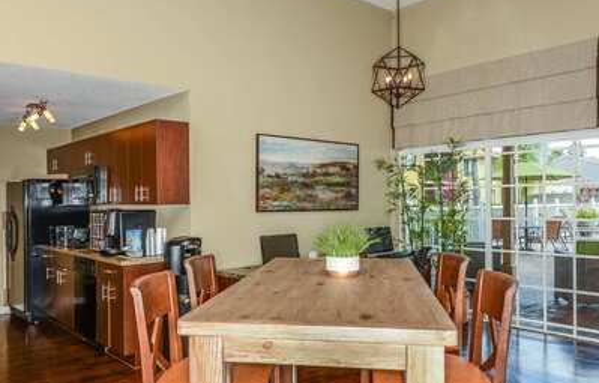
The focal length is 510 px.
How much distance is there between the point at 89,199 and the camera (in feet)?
17.9

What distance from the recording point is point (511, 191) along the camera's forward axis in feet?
19.2

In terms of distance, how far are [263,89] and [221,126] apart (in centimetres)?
69

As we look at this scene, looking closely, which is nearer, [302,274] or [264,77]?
[302,274]

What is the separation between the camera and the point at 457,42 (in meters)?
6.21

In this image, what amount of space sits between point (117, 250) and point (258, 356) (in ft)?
11.7

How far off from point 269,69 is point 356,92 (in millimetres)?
1411

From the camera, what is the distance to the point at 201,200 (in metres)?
4.72

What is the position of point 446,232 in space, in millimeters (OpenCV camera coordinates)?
(1614, 464, 5869)

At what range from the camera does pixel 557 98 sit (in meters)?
5.44

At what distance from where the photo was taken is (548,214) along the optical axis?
18.3 ft

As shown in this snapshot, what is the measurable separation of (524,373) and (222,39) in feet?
13.0

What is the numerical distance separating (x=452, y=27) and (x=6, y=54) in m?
4.78

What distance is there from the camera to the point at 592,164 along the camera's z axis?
17.5 feet

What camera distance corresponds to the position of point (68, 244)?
5.50 metres

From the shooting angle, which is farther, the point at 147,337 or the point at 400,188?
the point at 400,188

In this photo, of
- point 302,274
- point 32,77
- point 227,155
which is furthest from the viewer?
point 227,155

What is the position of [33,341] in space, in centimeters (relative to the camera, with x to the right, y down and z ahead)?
(-272, 153, 489)

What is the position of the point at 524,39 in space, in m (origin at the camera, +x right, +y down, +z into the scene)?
(2.31, -1.56, 5.69)

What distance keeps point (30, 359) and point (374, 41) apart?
5298mm

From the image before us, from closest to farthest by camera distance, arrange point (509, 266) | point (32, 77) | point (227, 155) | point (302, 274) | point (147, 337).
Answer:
1. point (147, 337)
2. point (302, 274)
3. point (32, 77)
4. point (227, 155)
5. point (509, 266)

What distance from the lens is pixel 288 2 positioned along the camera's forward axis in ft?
18.4
